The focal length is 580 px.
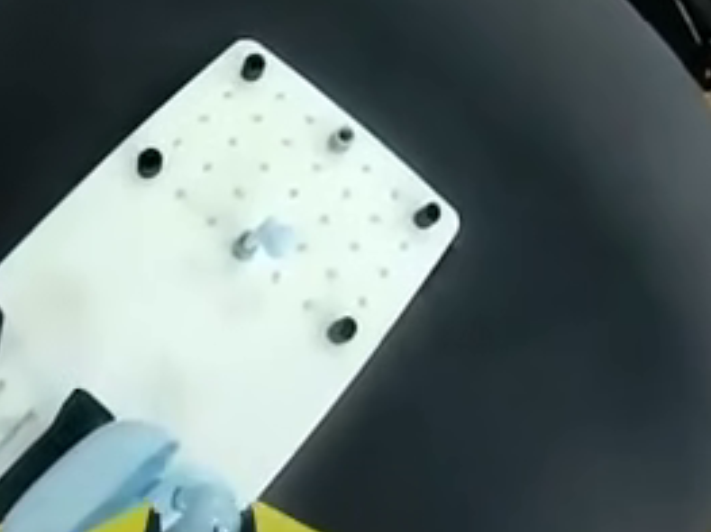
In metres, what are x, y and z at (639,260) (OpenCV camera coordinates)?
(0.209, -0.007, 0.380)

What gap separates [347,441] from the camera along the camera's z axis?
26.4 centimetres

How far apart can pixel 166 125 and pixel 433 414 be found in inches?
7.85

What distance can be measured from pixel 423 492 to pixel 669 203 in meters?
0.31

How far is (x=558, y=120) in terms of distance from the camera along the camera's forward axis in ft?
1.26

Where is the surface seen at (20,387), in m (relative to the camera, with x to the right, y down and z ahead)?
(-0.142, 0.052, 0.211)

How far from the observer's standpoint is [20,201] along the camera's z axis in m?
0.24

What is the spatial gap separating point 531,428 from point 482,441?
3.5 centimetres

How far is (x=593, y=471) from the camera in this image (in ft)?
1.04

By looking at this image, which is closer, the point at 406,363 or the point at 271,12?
the point at 406,363

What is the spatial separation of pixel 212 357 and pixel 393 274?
10.2 cm

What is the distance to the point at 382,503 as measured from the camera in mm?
263

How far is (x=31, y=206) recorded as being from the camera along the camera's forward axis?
23.8 centimetres

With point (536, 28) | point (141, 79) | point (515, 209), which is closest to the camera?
point (141, 79)

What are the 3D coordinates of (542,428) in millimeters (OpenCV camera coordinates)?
(111, 90, 310)

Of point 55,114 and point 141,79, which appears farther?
point 141,79

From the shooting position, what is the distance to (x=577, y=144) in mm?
385

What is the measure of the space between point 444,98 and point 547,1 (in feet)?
0.60

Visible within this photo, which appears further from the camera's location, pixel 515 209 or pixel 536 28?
pixel 536 28

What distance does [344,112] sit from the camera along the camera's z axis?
31.6 centimetres

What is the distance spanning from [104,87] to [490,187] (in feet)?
0.74

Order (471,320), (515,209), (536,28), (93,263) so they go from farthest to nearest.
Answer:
(536,28), (515,209), (471,320), (93,263)

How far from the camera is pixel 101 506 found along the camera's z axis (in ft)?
0.31
